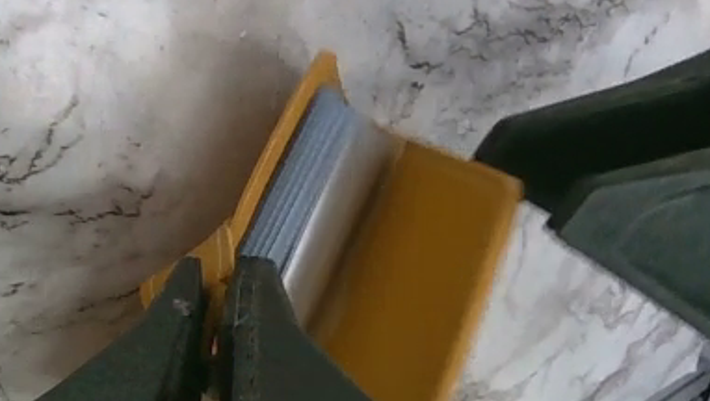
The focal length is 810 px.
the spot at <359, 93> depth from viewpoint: 23.5 cm
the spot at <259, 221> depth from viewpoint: 16.5 cm
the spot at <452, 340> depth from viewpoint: 17.0 cm
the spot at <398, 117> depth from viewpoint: 25.5 cm
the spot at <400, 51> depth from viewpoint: 24.3 cm
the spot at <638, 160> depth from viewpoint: 19.3 cm
